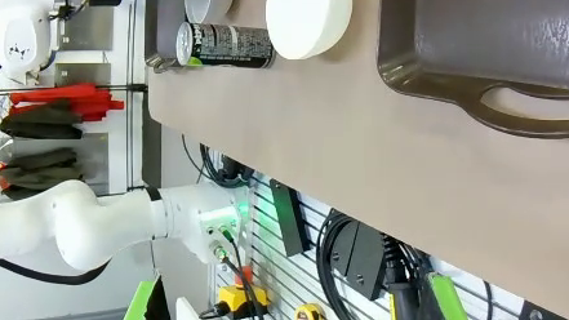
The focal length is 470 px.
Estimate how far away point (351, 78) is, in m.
0.46
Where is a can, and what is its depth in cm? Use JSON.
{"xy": [201, 44], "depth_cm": 51.7}
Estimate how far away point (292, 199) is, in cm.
82.2
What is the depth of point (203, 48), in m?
0.52
